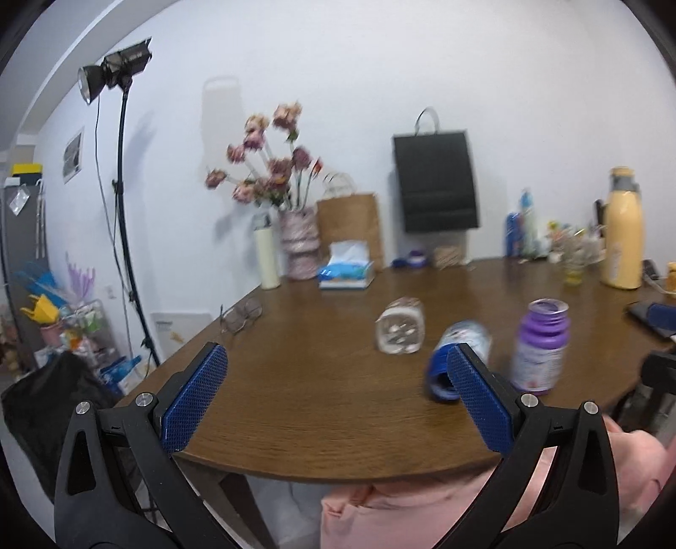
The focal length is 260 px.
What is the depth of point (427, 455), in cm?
17.8
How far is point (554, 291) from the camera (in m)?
0.469
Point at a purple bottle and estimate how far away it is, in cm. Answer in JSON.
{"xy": [543, 334], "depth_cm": 19.8}
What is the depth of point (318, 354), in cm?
38.7
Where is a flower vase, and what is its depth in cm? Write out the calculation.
Location: (299, 224)
Edges: (281, 245), (319, 242)
Span in the image = sqrt((319 - 281)^2 + (245 - 242)^2) = 38 px
Real span: about 12.6 cm
Depth = focal length * real span / span in the image = 260 * 12.6 / 38 = 86.2 cm
